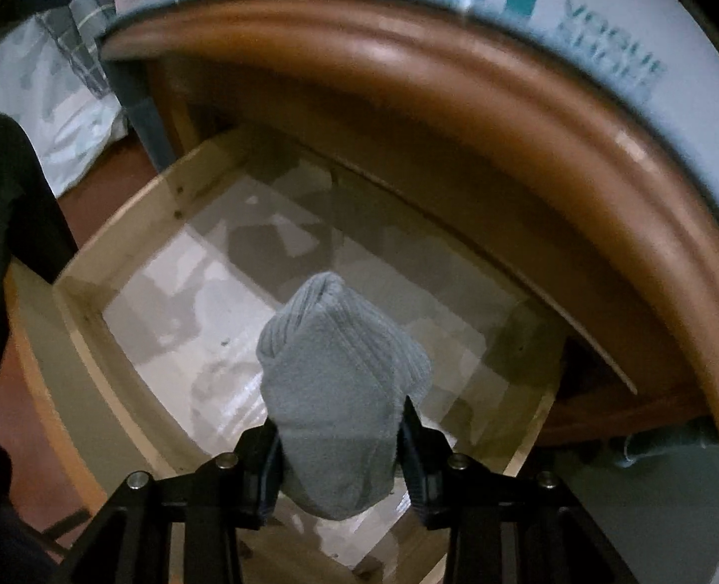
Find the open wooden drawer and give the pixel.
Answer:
[98,320]

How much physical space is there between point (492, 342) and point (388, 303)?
0.100 meters

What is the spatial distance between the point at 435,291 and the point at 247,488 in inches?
9.37

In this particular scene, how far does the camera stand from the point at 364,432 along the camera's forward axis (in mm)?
89

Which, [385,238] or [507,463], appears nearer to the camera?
[507,463]

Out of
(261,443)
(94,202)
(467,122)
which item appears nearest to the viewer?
(467,122)

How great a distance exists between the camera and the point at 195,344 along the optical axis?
231 mm

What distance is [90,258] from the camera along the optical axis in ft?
0.649

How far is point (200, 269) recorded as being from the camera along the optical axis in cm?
26.4

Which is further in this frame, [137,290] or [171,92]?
[137,290]

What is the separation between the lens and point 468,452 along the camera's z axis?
0.206 meters

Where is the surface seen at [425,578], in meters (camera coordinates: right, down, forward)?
(0.040, 0.156, 0.112)

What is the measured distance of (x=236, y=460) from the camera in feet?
0.226

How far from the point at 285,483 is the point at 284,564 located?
0.089 meters

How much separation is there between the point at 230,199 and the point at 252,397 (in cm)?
21.0

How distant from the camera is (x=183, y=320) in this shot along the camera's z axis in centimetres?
23.9

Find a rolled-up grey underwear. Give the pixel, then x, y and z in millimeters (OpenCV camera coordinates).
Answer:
(342, 390), at (-5, 30, 89)

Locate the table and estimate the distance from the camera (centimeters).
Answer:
(497,126), 5.5 centimeters

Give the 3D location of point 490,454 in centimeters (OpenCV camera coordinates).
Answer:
(8.9, 10.5, 17.0)

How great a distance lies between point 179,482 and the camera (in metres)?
0.061
